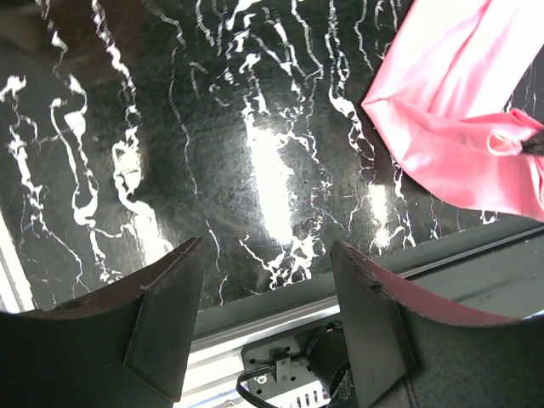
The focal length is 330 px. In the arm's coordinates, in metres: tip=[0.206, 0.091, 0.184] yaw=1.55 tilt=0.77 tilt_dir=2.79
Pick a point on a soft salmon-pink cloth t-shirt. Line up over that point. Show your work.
Soft salmon-pink cloth t-shirt: at (460, 54)
Spot straight below the gripper: (214, 200)
Error right in the picture ≈ 0.266 m
Error up in the picture ≈ 0.156 m
Picture right, in the arm's axes = (cos(yaw), sin(yaw)) = (cos(1.55), sin(1.55)) = (0.021, 1.000)
Picture up, in the arm's axes = (-sin(yaw), cos(yaw)) = (-1.000, 0.021)
Move = error right * picture right + error up * picture up = 0.266 * (0.021, 1.000) + 0.156 * (-1.000, 0.021) = (-0.150, 0.269) m
Goal = tip + move = (0.206, 0.091) + (-0.150, 0.269) = (0.056, 0.360) m
Length of the move = sqrt((-0.150)^2 + 0.269^2) = 0.308 m
Lined up to begin with (within 0.02 m)? 0.308 >= 0.02, so no
